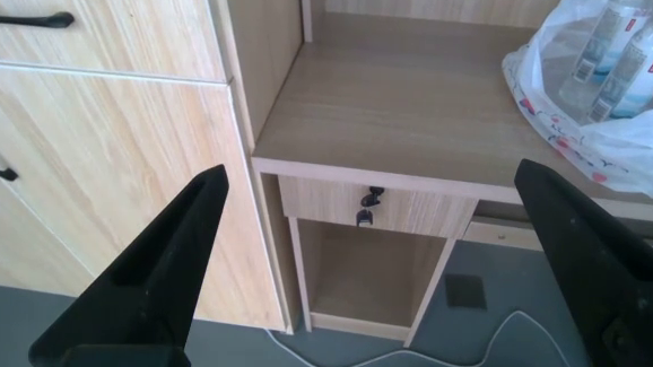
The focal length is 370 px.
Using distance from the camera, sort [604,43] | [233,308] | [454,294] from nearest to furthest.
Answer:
[604,43]
[233,308]
[454,294]

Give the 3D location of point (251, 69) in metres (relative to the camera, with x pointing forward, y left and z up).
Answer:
(0.470, 0.095, 0.143)

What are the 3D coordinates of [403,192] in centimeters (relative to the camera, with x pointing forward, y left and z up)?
(52.3, -10.9, -1.4)

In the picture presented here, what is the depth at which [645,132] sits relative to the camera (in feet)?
1.303

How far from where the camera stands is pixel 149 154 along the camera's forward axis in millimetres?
536

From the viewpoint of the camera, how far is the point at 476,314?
1.058 meters

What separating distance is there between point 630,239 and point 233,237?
2.069 ft

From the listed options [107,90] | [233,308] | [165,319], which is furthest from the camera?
[233,308]

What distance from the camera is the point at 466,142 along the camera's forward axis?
1.721 feet

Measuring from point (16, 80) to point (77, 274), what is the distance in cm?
61.7

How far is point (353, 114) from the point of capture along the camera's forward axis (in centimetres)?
56.6

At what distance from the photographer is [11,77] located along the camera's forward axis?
0.474m

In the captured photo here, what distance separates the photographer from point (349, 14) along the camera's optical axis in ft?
2.566

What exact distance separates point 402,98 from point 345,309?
58.9cm

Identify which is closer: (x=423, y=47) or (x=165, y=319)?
(x=165, y=319)

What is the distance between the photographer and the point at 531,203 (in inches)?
4.62

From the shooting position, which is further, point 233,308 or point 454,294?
point 454,294

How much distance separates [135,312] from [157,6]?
1.266ft

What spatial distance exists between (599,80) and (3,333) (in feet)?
4.948

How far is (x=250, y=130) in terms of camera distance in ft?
1.631

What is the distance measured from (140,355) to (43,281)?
121.3cm

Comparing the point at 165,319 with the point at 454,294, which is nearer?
the point at 165,319

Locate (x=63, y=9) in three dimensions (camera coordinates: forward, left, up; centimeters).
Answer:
(39.4, 27.5, 18.2)
